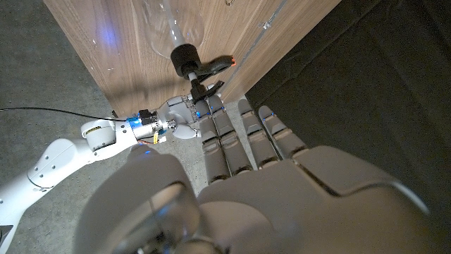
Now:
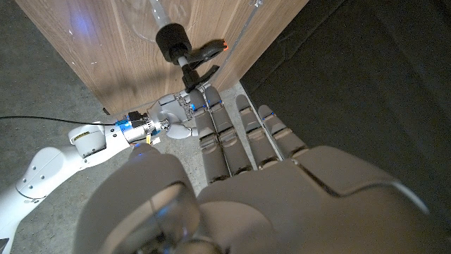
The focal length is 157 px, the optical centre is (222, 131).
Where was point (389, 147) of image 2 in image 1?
[390, 171]
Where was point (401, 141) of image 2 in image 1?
[402, 167]
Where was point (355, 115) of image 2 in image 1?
[357, 137]
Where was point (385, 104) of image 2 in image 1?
[387, 128]
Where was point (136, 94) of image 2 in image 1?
[145, 99]
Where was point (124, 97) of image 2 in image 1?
[134, 101]
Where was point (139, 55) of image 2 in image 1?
[152, 65]
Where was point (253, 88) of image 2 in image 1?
[257, 103]
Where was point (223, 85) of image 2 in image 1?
[228, 98]
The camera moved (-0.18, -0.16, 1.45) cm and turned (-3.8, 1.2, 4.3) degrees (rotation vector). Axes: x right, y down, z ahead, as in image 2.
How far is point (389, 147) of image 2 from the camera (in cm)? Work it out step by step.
In image 1: (390, 171)
Lens distortion: small
Corrected for the turn = (390, 171) rotated by (3.8, -1.2, -4.3) degrees = (383, 147)
Parallax in x = 383 - 389 = -6 px, too small to triangulate
Depth ≈ 53.3 cm
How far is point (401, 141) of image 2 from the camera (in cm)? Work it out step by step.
In image 1: (402, 167)
Lens distortion: small
Corrected for the turn = (402, 167) rotated by (3.8, -1.2, -4.3) degrees = (395, 143)
Parallax in x = 395 - 401 = -6 px, too small to triangulate
Depth ≈ 50.2 cm
